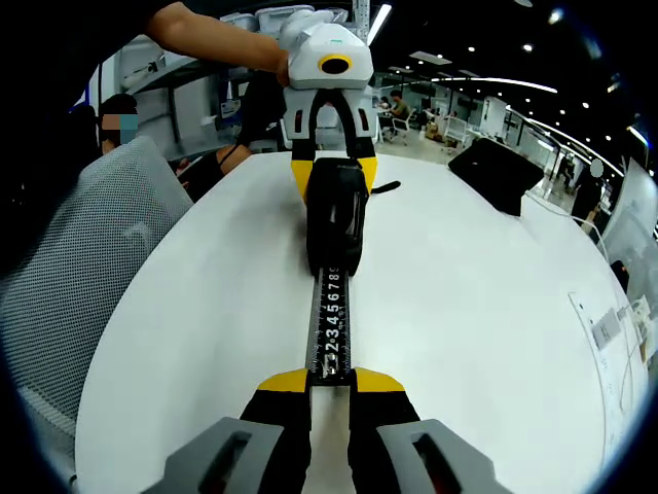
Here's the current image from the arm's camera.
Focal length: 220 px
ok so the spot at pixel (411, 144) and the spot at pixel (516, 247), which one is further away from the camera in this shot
The spot at pixel (411, 144)
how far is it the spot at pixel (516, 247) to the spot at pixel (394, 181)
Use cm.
Roughly 23.2 cm
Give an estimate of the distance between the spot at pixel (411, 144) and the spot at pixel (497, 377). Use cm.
Roughly 456.1 cm
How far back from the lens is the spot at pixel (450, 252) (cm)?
Roughly 22.4 cm
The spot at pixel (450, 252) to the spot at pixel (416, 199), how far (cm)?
Roughly 12.8 cm
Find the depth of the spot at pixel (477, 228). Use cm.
Roughly 26.7 cm
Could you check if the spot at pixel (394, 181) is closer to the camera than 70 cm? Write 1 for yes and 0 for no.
1
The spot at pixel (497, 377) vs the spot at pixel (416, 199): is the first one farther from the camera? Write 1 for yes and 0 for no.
0
